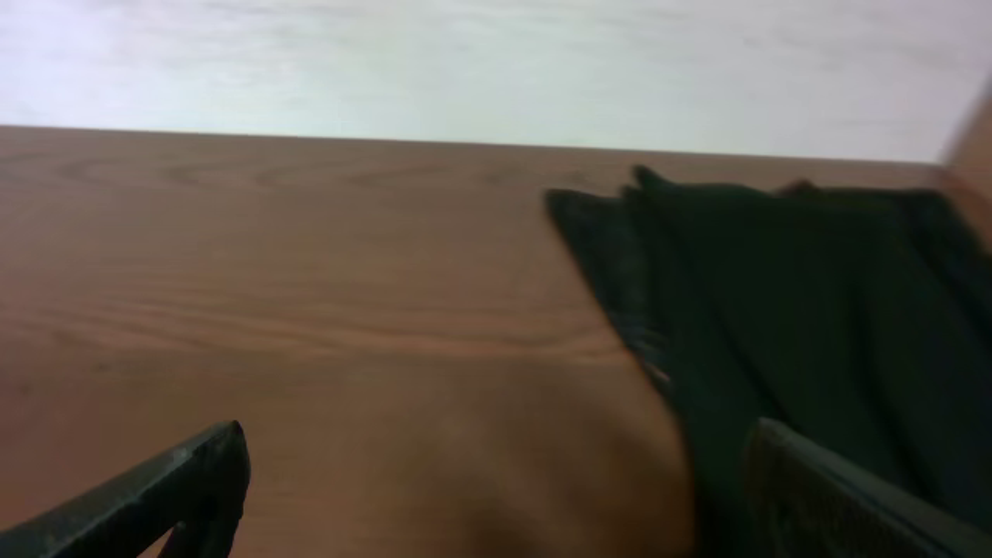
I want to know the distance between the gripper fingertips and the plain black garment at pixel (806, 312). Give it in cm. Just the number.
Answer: 33.9
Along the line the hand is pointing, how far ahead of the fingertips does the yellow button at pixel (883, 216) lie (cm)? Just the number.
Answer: not in view
